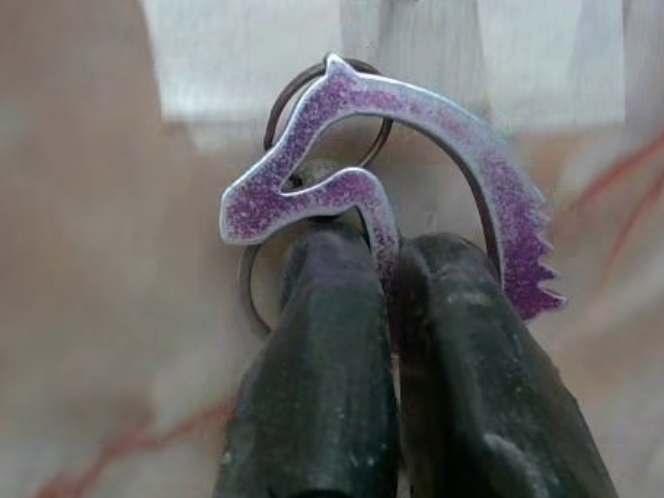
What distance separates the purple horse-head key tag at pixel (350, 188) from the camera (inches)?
4.1
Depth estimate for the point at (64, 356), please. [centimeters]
11.2
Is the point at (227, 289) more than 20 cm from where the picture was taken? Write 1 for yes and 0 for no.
0
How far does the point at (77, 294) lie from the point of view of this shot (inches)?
4.3
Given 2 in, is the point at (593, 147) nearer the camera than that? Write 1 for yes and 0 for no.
0
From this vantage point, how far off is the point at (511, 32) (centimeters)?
11.1
